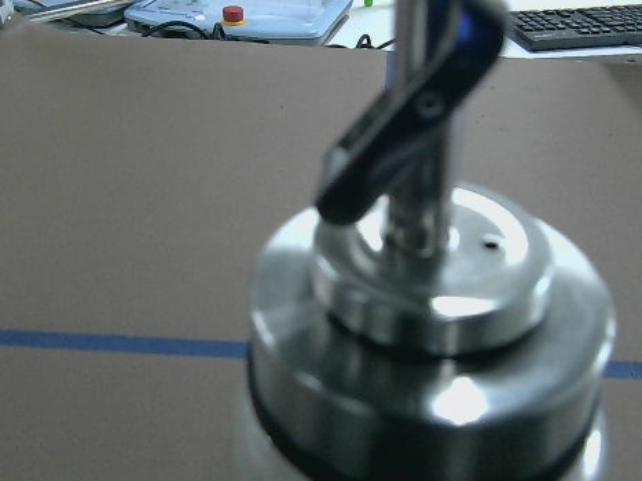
i need the depth for point (538, 345)

0.082 m, roughly.

What's the camera depth reading for point (234, 263)?

The depth is 0.354 m.

Along the viewing direction, how far away is point (184, 366)?

Somewhere near 0.296 m.

how far away is point (285, 268) from the camera in this shot

The camera is 0.094 m from point (285, 268).

